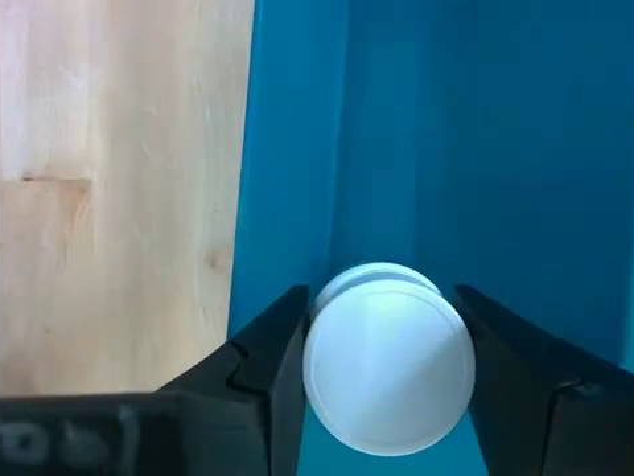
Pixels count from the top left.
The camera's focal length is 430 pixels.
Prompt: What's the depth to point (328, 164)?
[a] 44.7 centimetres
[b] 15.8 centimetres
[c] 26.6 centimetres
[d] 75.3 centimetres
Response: b

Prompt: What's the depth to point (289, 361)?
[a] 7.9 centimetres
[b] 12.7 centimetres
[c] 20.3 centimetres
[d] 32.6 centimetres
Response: a

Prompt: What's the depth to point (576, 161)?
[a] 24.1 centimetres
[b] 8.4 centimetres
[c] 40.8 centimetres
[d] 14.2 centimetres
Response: d

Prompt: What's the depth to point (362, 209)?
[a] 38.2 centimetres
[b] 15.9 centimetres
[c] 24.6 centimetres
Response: b

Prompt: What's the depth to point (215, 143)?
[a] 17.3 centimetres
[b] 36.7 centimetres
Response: a

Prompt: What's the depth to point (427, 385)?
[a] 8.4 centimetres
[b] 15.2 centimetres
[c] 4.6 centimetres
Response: a

